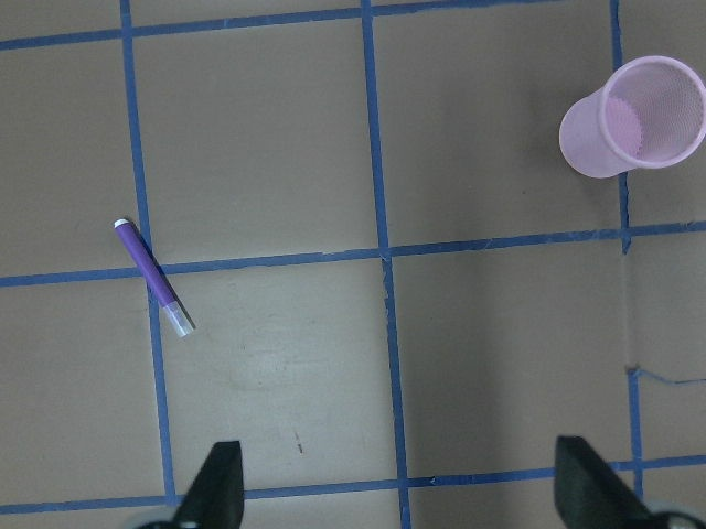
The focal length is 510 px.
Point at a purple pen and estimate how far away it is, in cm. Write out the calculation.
Position in the image: (126, 230)
Edges: (120, 220), (187, 333)
Size in pixels = sqrt((187 - 120)**2 + (333 - 220)**2) = 131 px
True size ~ 13.3 cm
Depth = focal length * true size / size in pixels = 510 * 13.3 / 131 = 51.8 cm
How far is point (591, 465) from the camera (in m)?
0.127
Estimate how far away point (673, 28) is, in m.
0.505
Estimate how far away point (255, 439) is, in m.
0.534
